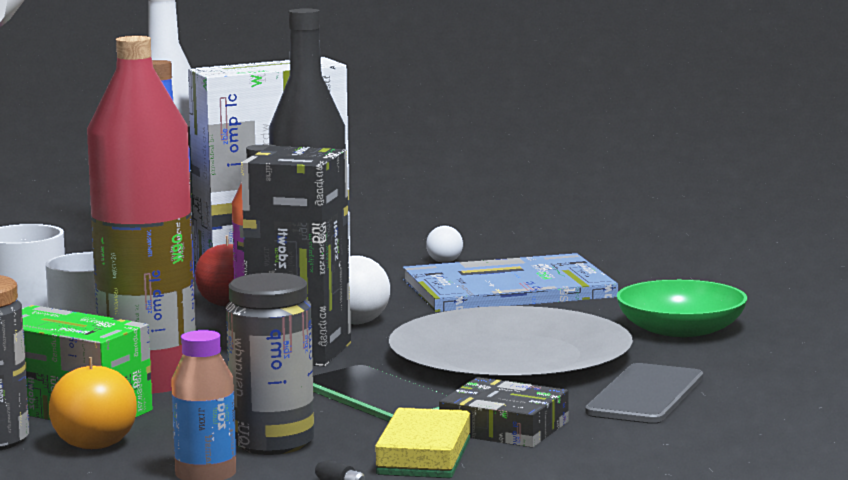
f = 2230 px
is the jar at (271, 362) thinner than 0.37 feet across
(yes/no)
yes

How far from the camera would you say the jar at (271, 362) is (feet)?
roughly 5.9 feet

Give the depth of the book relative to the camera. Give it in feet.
roughly 7.5 feet

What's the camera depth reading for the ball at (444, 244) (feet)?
roughly 7.9 feet

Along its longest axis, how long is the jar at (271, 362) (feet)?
roughly 0.5 feet

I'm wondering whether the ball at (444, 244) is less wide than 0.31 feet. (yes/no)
yes

